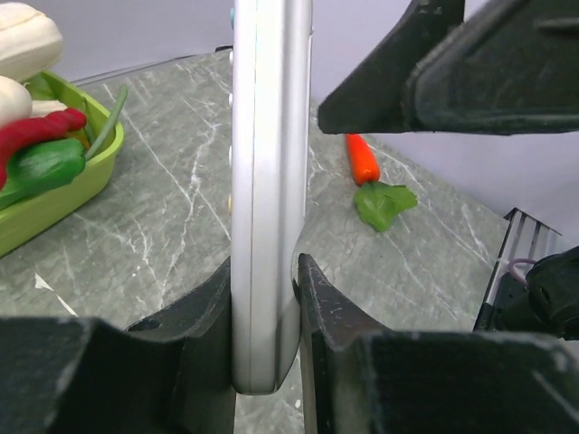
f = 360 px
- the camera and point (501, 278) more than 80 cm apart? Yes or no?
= No.
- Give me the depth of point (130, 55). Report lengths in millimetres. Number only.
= 659
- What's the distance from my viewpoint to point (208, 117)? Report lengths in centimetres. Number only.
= 62.8
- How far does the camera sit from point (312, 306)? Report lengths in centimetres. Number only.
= 9.1
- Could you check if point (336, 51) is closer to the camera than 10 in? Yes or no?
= No.
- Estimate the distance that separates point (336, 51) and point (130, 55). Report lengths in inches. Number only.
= 15.8
